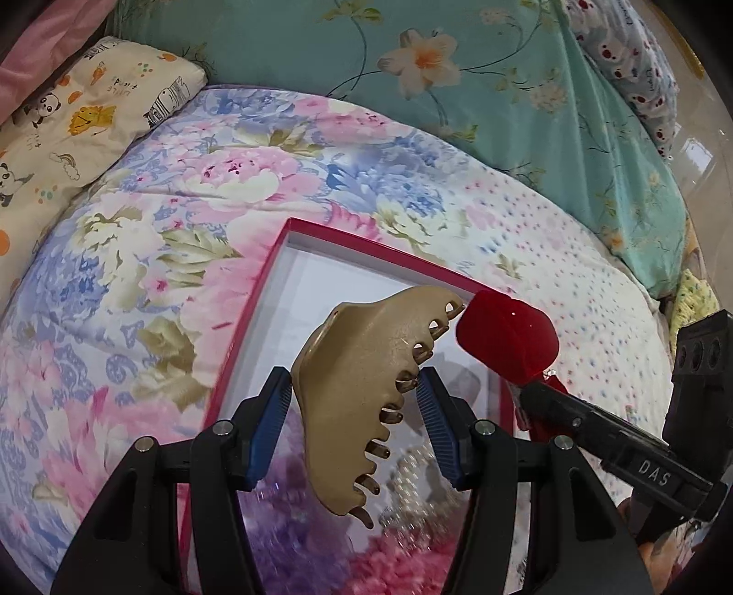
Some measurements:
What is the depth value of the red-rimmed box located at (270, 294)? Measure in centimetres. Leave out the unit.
20.4
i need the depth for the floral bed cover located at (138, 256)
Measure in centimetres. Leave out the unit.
18.2
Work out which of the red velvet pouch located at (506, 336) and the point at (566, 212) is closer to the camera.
red velvet pouch located at (506, 336)
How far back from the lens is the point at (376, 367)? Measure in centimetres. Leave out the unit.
10.8
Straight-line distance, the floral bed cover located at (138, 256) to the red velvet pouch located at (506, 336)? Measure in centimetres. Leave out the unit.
27.0
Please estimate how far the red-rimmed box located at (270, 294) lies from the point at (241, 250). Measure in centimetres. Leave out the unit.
4.9
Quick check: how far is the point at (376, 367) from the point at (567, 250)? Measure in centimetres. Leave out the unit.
49.3
